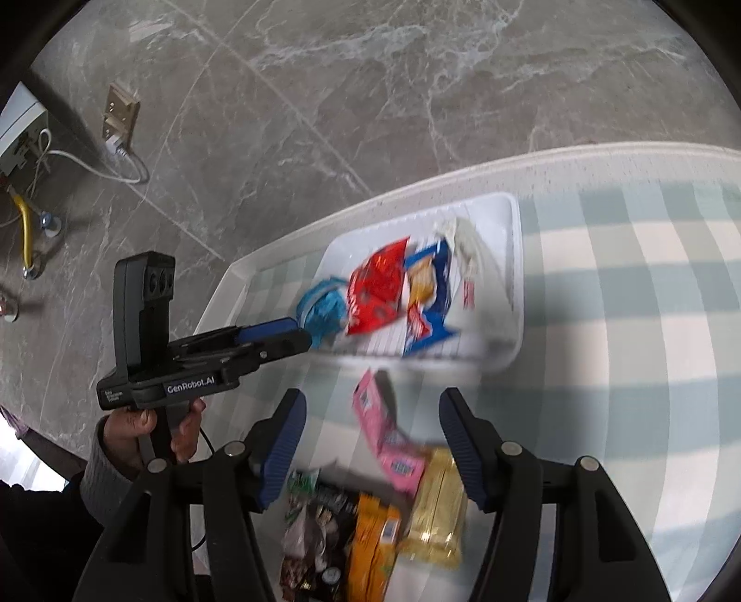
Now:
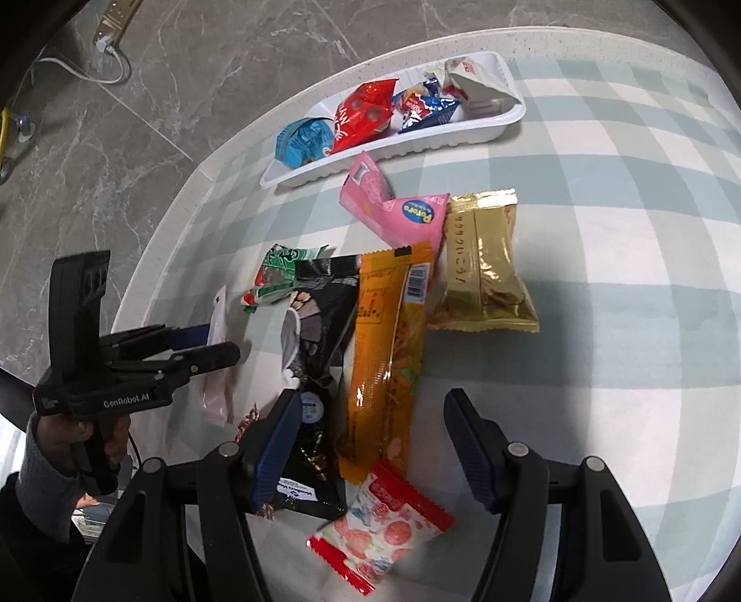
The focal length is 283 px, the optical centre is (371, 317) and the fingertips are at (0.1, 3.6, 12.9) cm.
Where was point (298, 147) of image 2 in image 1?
[316, 322]
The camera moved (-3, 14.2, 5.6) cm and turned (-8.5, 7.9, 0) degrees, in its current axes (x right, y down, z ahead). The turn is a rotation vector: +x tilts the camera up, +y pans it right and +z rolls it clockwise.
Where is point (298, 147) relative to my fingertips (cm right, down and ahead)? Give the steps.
Match in image 1: (316, 322)
Lens distortion: too large to triangulate
Depth by eye: about 25.4 cm
Right of the camera: about -7.8 cm
Down from the camera: about -18.1 cm
From the fingertips = (right, down, depth) - fingertips = (-7.8, -18.1, 25.4) - (0.1, 3.6, 12.9) = (-7.9, -21.7, 12.5) cm
Between the fingers? no
